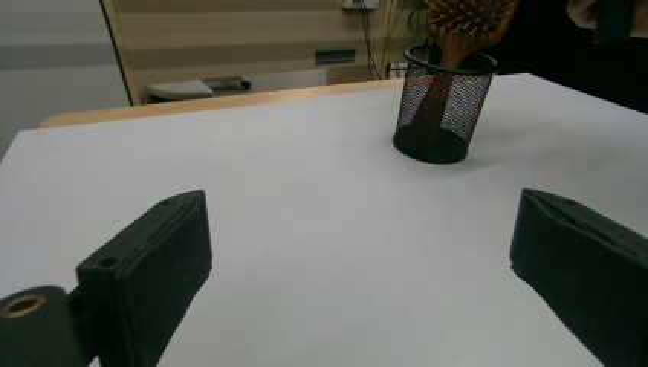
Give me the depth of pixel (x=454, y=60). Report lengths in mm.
336 millimeters

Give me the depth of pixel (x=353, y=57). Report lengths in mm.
1627 millimeters

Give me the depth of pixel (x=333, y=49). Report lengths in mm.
1565 millimeters

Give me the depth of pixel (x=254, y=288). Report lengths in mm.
207 millimeters

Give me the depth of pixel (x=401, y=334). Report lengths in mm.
188 millimeters

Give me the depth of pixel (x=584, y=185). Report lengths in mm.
326 millimeters

